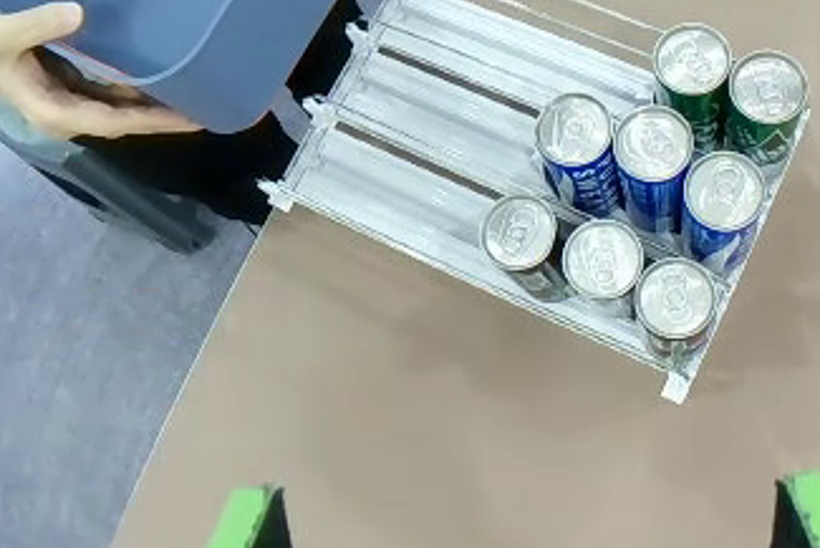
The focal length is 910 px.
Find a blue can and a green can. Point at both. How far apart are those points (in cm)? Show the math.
Blue can: at (649, 137), depth ≈ 57.4 cm
Green can: at (768, 94), depth ≈ 57.1 cm
Offset across the image ≈ 8.3 cm
Depth offset = 57.4 − 57.1 = 0.3 cm
Straight-line distance = √(offset across the image² + depth offset²) = √(8.3² + 0.3²) = 8.3 cm
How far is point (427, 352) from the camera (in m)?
0.705
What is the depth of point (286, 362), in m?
0.721
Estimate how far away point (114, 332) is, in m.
1.704
